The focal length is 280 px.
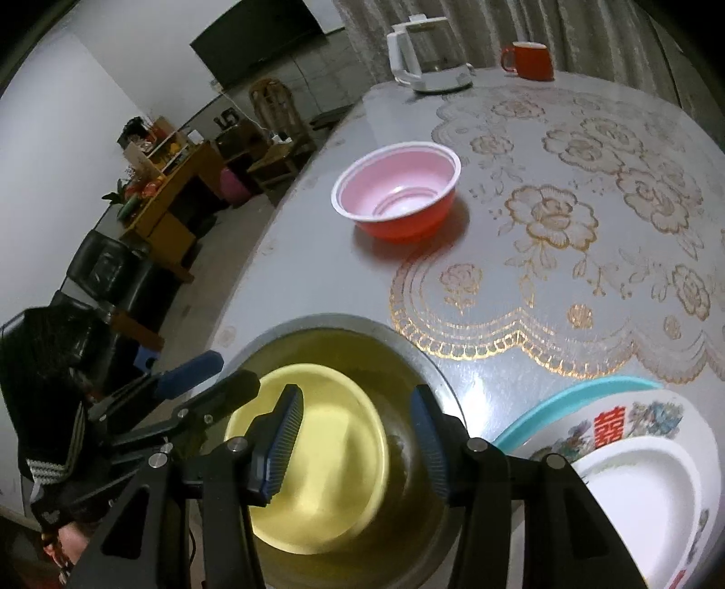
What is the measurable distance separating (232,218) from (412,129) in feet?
8.173

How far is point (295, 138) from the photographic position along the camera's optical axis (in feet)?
5.767

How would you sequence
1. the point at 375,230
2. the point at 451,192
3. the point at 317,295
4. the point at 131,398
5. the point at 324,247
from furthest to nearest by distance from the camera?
the point at 324,247 → the point at 317,295 → the point at 375,230 → the point at 451,192 → the point at 131,398

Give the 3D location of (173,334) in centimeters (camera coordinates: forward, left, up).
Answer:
(191.4, 149.2, -14.2)

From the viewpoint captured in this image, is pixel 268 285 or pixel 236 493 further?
pixel 268 285

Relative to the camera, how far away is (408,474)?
0.145 meters

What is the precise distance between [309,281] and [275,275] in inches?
2.05

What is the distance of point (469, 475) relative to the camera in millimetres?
65

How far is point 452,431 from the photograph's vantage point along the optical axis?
0.083 m

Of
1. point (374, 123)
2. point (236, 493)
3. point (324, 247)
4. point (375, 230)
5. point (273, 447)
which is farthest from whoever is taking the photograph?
point (374, 123)

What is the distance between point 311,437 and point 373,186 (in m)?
0.238

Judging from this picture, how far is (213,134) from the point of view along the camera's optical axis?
2.028 metres

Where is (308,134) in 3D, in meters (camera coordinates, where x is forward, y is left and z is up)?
(1.860, 0.386, 1.452)

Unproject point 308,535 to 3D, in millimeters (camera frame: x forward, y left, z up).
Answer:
(124, 28, -128)

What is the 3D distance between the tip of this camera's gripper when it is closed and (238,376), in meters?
0.066

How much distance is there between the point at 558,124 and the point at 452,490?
1.495 feet

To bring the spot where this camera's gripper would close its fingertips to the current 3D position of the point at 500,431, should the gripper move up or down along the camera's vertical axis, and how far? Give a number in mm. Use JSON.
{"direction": "down", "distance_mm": 33}

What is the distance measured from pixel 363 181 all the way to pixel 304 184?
16.5 centimetres

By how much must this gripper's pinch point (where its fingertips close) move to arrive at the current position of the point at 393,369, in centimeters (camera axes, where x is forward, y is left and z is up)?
(2.0, -1.9, 0.8)

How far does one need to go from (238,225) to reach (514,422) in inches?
100.97

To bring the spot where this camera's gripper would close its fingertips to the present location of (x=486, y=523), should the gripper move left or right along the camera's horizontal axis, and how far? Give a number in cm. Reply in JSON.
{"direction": "right", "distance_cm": 2.8}

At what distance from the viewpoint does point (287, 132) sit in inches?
69.90

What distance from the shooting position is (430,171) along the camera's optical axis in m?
0.239

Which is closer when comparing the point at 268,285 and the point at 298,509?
the point at 298,509

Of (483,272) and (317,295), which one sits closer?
(483,272)

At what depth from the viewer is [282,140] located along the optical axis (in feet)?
5.964

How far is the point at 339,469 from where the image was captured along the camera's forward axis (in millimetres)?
162
